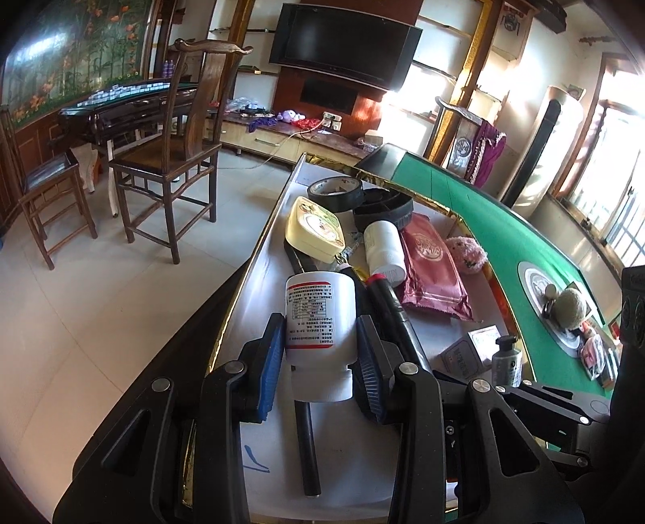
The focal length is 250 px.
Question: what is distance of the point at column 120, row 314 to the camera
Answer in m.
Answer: ~0.795 m

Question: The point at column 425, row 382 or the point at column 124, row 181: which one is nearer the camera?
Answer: the point at column 425, row 382

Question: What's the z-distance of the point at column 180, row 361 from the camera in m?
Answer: ~0.123 m

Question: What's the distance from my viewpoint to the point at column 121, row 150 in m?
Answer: ~1.014 m

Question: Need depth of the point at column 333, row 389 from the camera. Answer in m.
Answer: ~0.099 m

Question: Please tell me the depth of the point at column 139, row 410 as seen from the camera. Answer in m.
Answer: ~0.050 m

